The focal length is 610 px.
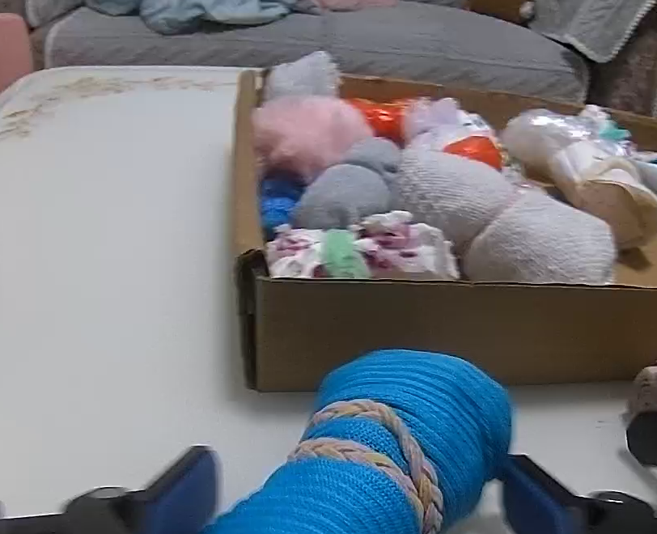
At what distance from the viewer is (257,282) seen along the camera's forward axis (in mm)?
164

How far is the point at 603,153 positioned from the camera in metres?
0.32

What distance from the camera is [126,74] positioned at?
0.51 m

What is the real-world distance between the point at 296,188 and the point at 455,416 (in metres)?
0.15

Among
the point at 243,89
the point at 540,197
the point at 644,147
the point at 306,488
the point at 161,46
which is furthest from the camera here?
the point at 161,46

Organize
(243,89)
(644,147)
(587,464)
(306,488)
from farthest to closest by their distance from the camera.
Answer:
(644,147), (243,89), (587,464), (306,488)

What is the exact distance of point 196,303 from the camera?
0.757 ft

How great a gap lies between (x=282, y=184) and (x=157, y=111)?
0.21m

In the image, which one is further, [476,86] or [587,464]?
[476,86]

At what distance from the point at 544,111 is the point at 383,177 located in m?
0.16

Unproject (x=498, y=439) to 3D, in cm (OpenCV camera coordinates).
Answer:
(4.0, 4.0, 13.5)

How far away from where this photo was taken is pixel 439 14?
4.516 ft

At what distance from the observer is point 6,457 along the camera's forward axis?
0.16 meters

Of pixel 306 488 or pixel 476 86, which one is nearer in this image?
pixel 306 488

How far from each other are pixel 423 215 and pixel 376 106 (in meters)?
0.14

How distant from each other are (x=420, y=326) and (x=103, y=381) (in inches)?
4.12

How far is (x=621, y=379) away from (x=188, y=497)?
0.526ft

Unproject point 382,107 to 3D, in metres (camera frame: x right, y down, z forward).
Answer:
(0.030, -0.092, 0.341)

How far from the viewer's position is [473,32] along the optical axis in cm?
125.3

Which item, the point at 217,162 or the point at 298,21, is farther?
the point at 298,21

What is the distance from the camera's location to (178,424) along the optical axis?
17.8 centimetres

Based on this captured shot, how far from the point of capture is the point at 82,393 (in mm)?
185

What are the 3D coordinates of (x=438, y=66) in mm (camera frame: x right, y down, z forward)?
(211, -398, 1147)
